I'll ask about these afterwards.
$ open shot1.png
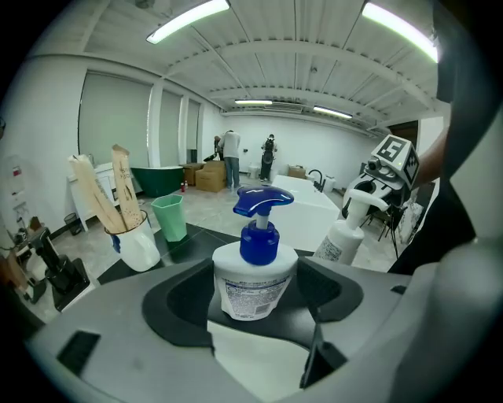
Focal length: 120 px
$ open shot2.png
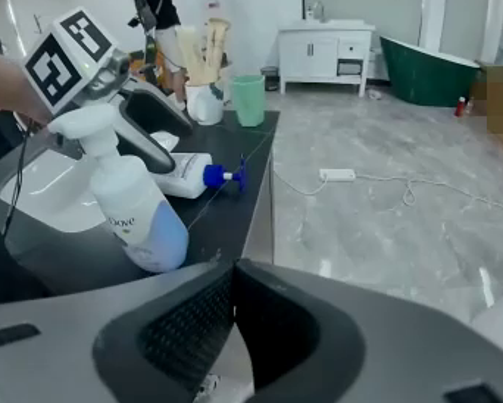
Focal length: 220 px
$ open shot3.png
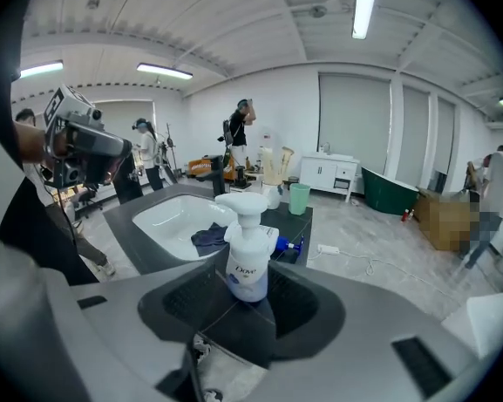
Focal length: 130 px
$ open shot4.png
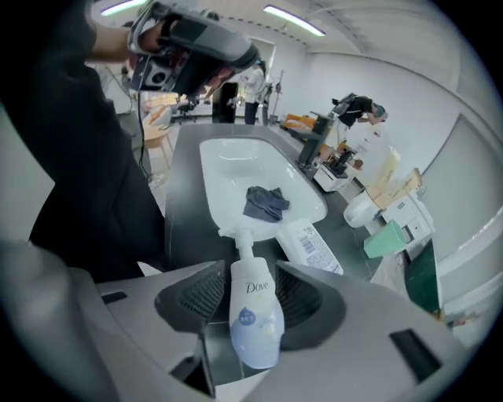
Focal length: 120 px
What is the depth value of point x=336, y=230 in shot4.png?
Roughly 0.24 m from the viewpoint.

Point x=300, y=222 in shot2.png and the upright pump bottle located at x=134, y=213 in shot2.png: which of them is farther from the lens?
That would be point x=300, y=222 in shot2.png.

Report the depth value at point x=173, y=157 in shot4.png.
Maybe 0.29 m.

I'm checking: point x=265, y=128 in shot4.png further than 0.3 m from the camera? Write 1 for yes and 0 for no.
1

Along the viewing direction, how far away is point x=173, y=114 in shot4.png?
Estimated at 2.00 m.

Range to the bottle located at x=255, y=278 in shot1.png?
0.07 m or so.

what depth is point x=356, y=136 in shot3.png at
Somewhere near 2.12 m.

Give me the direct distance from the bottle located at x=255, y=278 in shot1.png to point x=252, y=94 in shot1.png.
Straight line: 4.06 m.

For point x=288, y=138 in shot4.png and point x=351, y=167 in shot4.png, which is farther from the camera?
Point x=288, y=138 in shot4.png sits farther back.

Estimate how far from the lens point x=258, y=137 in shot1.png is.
I'd estimate 4.12 m.

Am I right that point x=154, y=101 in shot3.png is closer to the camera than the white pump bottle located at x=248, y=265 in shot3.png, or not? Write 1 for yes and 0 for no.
0

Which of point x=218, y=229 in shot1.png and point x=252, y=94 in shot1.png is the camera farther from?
I think point x=252, y=94 in shot1.png.

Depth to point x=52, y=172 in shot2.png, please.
Approximately 0.46 m.

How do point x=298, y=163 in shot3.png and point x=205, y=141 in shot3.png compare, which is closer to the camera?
The closer one is point x=298, y=163 in shot3.png.

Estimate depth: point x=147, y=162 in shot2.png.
About 0.22 m.

